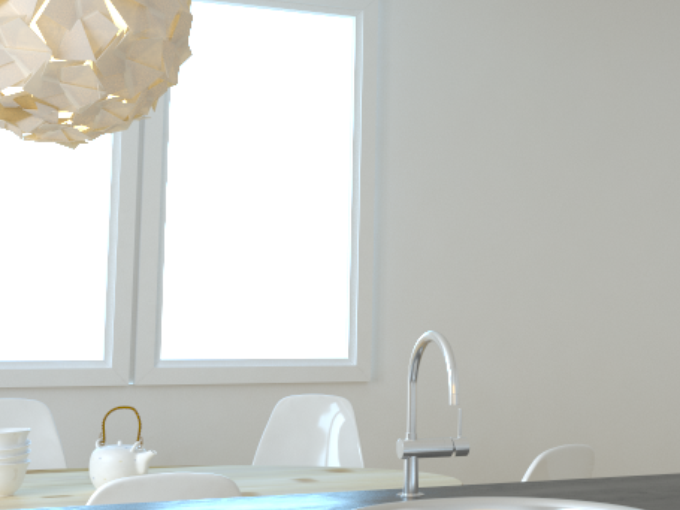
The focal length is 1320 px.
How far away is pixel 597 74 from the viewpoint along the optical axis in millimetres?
5828

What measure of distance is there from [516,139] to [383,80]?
0.66 meters

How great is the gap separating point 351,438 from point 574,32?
2.31 meters

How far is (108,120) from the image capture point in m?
3.28

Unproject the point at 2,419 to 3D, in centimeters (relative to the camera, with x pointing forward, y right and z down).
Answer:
(431, -104, 50)

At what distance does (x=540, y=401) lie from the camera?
568 centimetres

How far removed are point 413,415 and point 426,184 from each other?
3814 millimetres

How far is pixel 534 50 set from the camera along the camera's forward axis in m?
5.73

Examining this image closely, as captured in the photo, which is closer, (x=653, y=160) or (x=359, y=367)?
(x=359, y=367)

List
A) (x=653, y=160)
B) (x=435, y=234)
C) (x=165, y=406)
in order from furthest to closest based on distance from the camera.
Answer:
(x=653, y=160) > (x=435, y=234) > (x=165, y=406)

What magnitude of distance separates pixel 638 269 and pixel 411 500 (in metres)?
4.34

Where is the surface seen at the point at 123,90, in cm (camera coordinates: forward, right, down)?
(322, -51, -39)

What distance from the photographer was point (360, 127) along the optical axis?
5.40 metres

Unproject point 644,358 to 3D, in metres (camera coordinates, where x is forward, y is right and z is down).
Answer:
(5.86, 1.36, 0.47)

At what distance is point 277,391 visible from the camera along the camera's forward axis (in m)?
5.30

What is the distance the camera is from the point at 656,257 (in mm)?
5898

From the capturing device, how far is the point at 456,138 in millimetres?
5589

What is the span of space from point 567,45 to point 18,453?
10.8 ft

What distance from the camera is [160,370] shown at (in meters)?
5.10

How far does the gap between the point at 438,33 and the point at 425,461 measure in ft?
5.86

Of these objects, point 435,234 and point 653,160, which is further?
point 653,160

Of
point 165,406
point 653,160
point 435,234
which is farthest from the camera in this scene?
point 653,160
